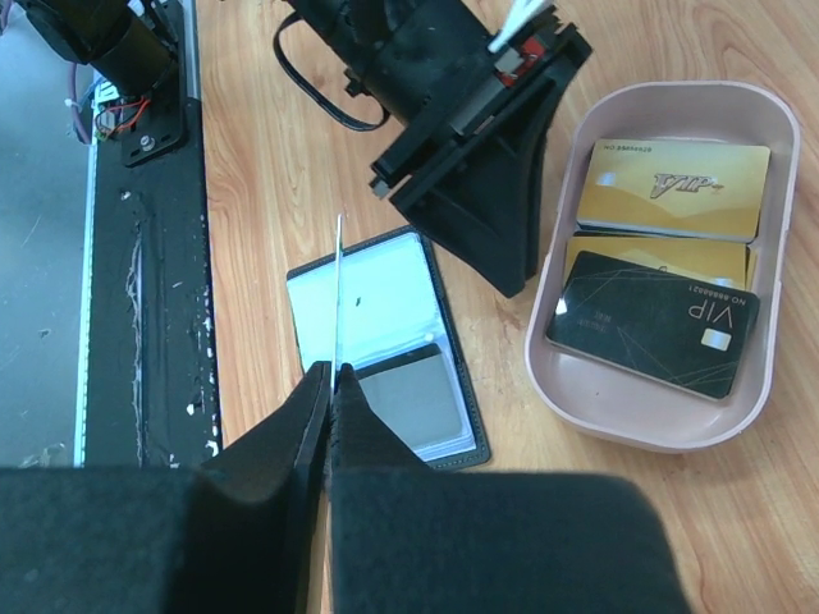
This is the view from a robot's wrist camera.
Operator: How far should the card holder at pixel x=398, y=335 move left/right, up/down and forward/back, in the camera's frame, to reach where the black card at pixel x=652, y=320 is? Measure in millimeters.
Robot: 124 right / 11 up / 58 back
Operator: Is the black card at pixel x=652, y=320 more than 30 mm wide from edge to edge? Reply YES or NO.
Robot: YES
